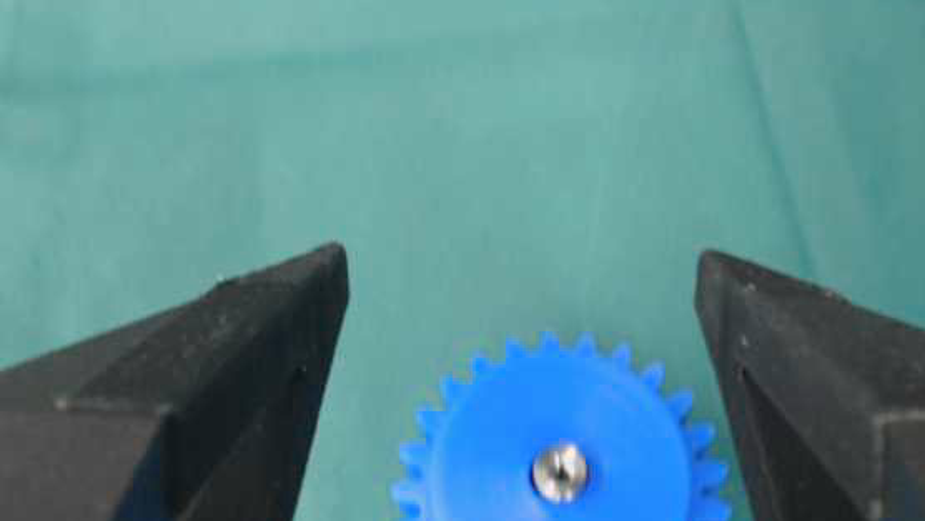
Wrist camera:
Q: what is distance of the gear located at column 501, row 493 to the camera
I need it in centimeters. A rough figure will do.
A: roughly 24 centimeters
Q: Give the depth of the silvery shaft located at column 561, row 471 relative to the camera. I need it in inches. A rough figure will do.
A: roughly 9 inches
